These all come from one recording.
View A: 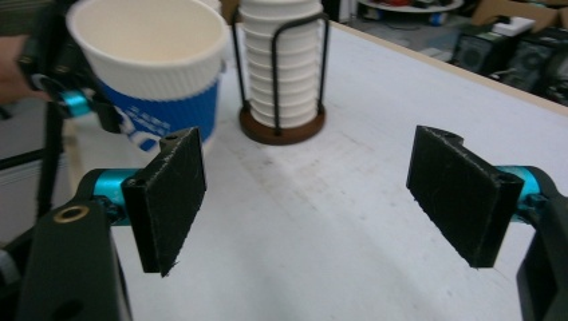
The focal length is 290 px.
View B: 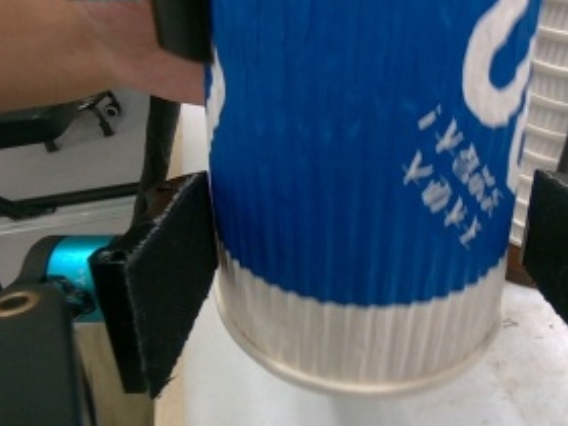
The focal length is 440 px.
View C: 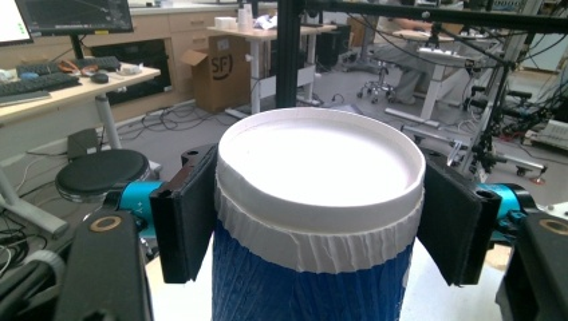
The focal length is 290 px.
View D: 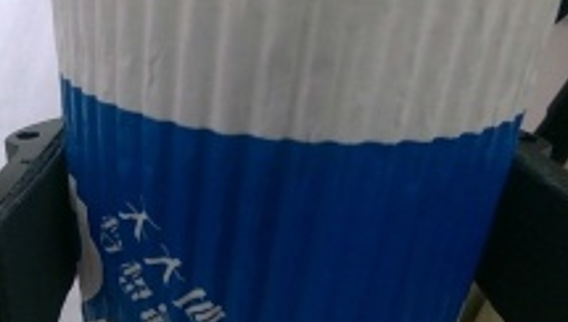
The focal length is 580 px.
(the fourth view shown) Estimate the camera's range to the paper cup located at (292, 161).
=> 6.1 cm
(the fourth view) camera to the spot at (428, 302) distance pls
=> 7.7 cm
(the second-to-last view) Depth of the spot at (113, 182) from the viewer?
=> 104.0 cm
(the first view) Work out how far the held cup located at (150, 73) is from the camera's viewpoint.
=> 13.5 cm
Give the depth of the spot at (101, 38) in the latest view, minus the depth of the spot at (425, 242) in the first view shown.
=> -16.5 cm
